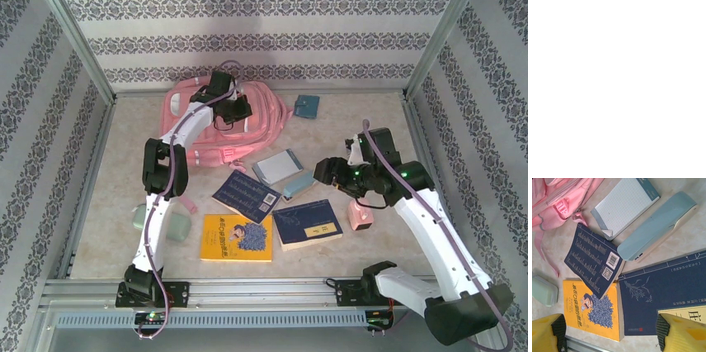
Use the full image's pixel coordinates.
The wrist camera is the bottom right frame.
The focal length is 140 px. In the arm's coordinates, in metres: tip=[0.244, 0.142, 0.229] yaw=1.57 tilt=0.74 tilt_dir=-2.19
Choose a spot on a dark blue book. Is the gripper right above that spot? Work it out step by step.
Dark blue book: at (664, 290)
Spot straight below the gripper: (677, 281)
Offset right in the image ≈ -0.022 m
Offset up in the image ≈ -0.020 m
Image right, in the arm's axes = (cos(yaw), sin(yaw)) = (cos(1.57), sin(1.57)) = (0.001, 1.000)
Image up, in the arm's axes = (-sin(yaw), cos(yaw)) = (-1.000, 0.001)
Move = offset right * image right + offset up * image up = -0.022 * (0.001, 1.000) + (-0.020) * (-1.000, 0.001) = (0.020, -0.022) m
New position = tip + move = (0.244, 0.142) + (0.020, -0.022) = (0.264, 0.120) m
Distance to move = sqrt(0.020^2 + (-0.022)^2) = 0.030 m
Lined up (within 0.02 m)? 0.030 >= 0.02, so no
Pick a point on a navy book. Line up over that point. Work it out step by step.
Navy book: at (589, 258)
Spot straight below the gripper: (677, 281)
Offset right in the image ≈ -0.221 m
Offset up in the image ≈ 0.044 m
Image right, in the arm's axes = (cos(yaw), sin(yaw)) = (cos(1.57), sin(1.57)) = (0.001, 1.000)
Image up, in the arm's axes = (-sin(yaw), cos(yaw)) = (-1.000, 0.001)
Move = offset right * image right + offset up * image up = -0.221 * (0.001, 1.000) + 0.044 * (-1.000, 0.001) = (-0.044, -0.221) m
New position = tip + move = (0.244, 0.142) + (-0.044, -0.221) = (0.200, -0.079) m
Distance to move = sqrt((-0.044)^2 + (-0.221)^2) = 0.225 m
Already lined up (within 0.02 m)? 0.225 >= 0.02, so no
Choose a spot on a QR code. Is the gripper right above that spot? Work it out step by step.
QR code: at (607, 273)
Spot straight below the gripper: (677, 281)
Offset right in the image ≈ -0.156 m
Offset up in the image ≈ 0.006 m
Image right, in the arm's axes = (cos(yaw), sin(yaw)) = (cos(1.57), sin(1.57)) = (0.001, 1.000)
Image up, in the arm's axes = (-sin(yaw), cos(yaw)) = (-1.000, 0.001)
Move = offset right * image right + offset up * image up = -0.156 * (0.001, 1.000) + 0.006 * (-1.000, 0.001) = (-0.006, -0.156) m
New position = tip + move = (0.244, 0.142) + (-0.006, -0.156) = (0.238, -0.014) m
Distance to move = sqrt((-0.006)^2 + (-0.156)^2) = 0.156 m
Lined up (within 0.02 m)? 0.156 >= 0.02, so no
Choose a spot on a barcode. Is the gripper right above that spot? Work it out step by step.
Barcode: at (612, 260)
Spot straight below the gripper: (677, 281)
Offset right in the image ≈ -0.139 m
Offset up in the image ≈ 0.039 m
Image right, in the arm's axes = (cos(yaw), sin(yaw)) = (cos(1.57), sin(1.57)) = (0.001, 1.000)
Image up, in the arm's axes = (-sin(yaw), cos(yaw)) = (-1.000, 0.001)
Move = offset right * image right + offset up * image up = -0.139 * (0.001, 1.000) + 0.039 * (-1.000, 0.001) = (-0.039, -0.139) m
New position = tip + move = (0.244, 0.142) + (-0.039, -0.139) = (0.205, 0.003) m
Distance to move = sqrt((-0.039)^2 + (-0.139)^2) = 0.144 m
Lined up (within 0.02 m)? 0.144 >= 0.02, so no
